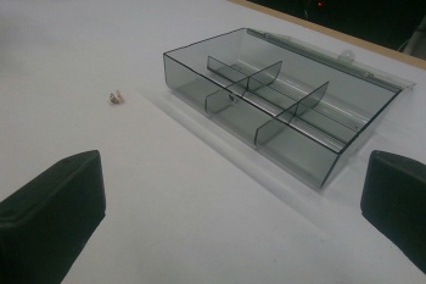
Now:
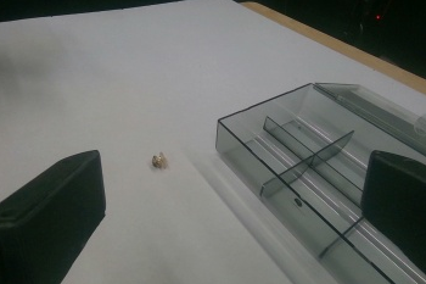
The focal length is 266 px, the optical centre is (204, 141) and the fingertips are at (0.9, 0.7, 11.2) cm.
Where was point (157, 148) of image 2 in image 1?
[113, 89]
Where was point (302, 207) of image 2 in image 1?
[237, 103]
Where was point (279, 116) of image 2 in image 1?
[221, 57]
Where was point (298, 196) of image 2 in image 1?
[232, 93]
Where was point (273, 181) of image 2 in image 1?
[216, 94]
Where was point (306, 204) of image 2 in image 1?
[241, 99]
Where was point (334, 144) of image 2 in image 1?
[266, 70]
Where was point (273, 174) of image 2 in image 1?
[214, 87]
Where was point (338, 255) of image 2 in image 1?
[274, 142]
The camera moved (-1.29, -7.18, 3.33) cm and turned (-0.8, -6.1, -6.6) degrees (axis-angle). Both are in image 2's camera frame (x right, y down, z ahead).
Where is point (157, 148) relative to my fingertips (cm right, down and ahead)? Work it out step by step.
Match in image 1: (113, 89)
Lens distortion: small
With the camera's turn undone = (113, 89) rotated by (0.8, 6.1, 6.6) degrees = (150, 78)
Disparity in y = 78 − 148 = -70 px
Pixels from centre = 78 − 141 = -63 px
Depth = (focal length × move down − pixels from centre × move ahead) ÷ disparity = (266 × (-7.18) − (-63) × 3.33) ÷ (-70) = (-1909.88 − (-209.79)) ÷ (-70) = -1700.09 ÷ (-70) = 24.3 cm
Right of the camera = (x − centre x) × depth ÷ focal length = (157 − 204) × 24.3 ÷ 266 = -4.3 cm
Down from the camera = (y − centre y) × depth ÷ focal length = (148 − 141) × 24.3 ÷ 266 = 0.6 cm
From the fingertips = (right, down, depth) − fingertips = (-4.3, 0.6, 24.3) − (0.9, 0.7, 11.2) = (-5.2, -0.1, 13.1) cm
Would closing now pinch that exact spot? no
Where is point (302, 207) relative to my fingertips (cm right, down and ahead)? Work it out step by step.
Match in image 1: (237, 103)
Lens distortion: small
With the camera's turn undone = (237, 103) rotated by (0.8, 6.1, 6.6) degrees = (271, 104)
Disparity in y = 104 − 207 = -103 px
Pixels from centre = 104 − 141 = -37 px
Depth = (focal length × move down − pixels from centre × move ahead) ÷ disparity = (266 × (-7.18) − (-37) × 3.33) ÷ (-103) = (-1909.88 − (-123.21)) ÷ (-103) = -1786.67 ÷ (-103) = 17.3 cm
Right of the camera = (x − centre x) × depth ÷ focal length = (302 − 204) × 17.3 ÷ 266 = 6.4 cm
Down from the camera = (y − centre y) × depth ÷ focal length = (207 − 141) × 17.3 ÷ 266 = 4.3 cm
From the fingertips = (right, down, depth) − fingertips = (6.4, 4.3, 17.3) − (0.9, 0.7, 11.2) = (5.5, 3.6, 6.1) cm
Would closing now pinch that exact spot? no
